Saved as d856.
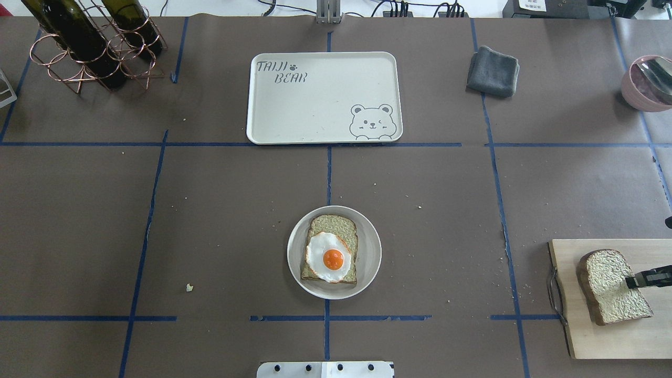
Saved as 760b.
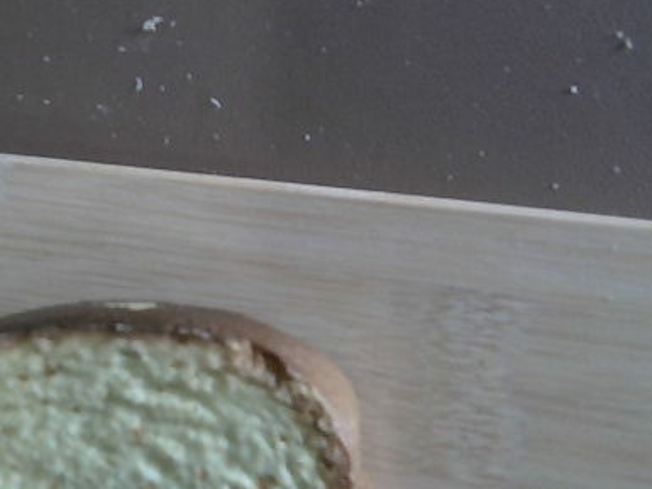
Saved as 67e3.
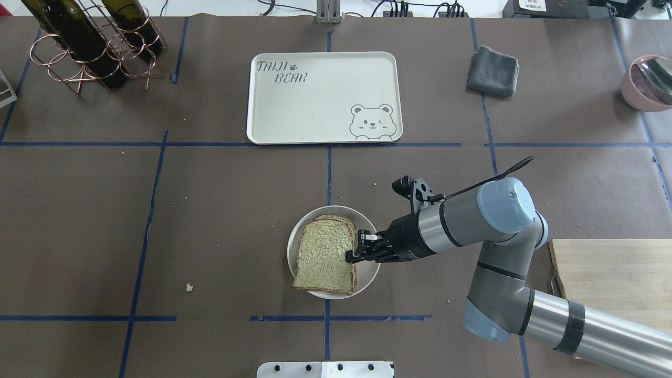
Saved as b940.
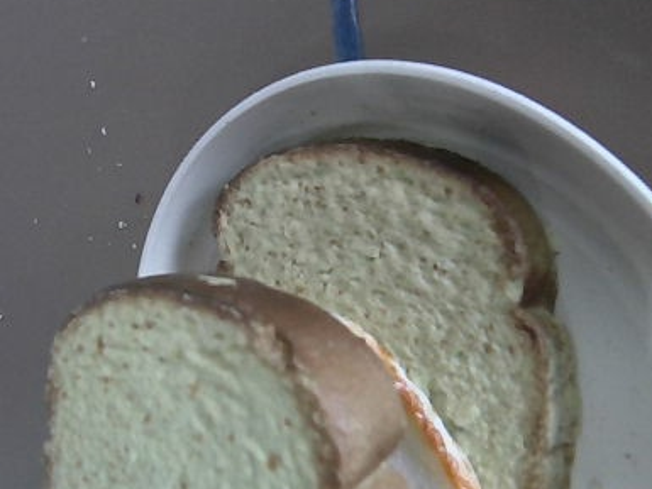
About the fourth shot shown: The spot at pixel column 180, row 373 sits 14 cm from the camera.
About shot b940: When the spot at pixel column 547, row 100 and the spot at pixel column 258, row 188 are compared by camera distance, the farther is the spot at pixel column 258, row 188.
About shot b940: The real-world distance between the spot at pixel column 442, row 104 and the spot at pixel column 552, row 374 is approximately 7 cm.
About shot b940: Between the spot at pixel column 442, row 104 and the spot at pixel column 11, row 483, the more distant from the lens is the spot at pixel column 11, row 483.
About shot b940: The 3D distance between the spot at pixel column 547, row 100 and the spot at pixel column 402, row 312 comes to 6 cm.
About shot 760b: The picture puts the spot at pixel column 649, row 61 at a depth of 17 cm.
